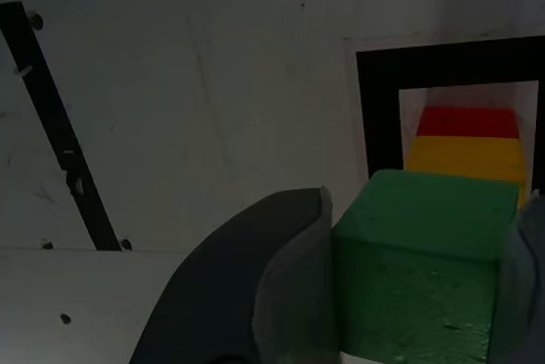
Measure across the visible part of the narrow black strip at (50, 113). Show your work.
Physical span: about 14.8 cm
Edge pixels: (5, 3), (106, 249)
Apparent span = sqrt((106 - 5)^2 + (249 - 3)^2) = 266 px
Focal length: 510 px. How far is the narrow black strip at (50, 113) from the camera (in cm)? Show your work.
Distance from the camera = focal length * physical span / apparent span = 510 * 14.8 / 266 = 28.4 cm
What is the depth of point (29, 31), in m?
0.265
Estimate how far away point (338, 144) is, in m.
0.256
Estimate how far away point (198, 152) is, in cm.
27.8
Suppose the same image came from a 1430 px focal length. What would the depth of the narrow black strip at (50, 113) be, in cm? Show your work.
Distance from the camera = focal length * physical span / apparent span = 1430 * 14.8 / 266 = 79.6 cm
